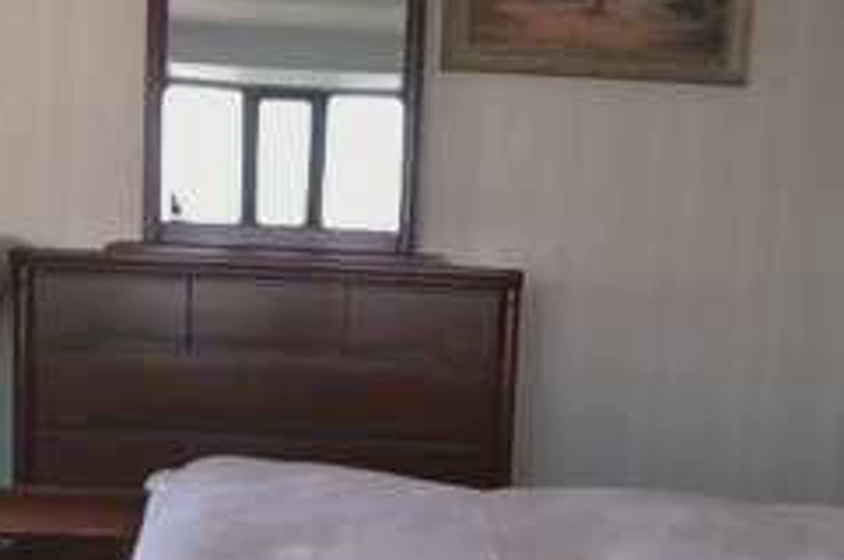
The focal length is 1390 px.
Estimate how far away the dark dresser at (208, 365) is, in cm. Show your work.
Real size ≈ 112.5 cm
Edges: (15, 365), (516, 365)
Apparent size = 516 − 15 = 501 px
Depth = focal length × real size ÷ apparent size = 1390 × 112.5 ÷ 501 = 312.1 cm
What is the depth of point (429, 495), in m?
1.495
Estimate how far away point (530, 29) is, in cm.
351.2
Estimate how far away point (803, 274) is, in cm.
365.3
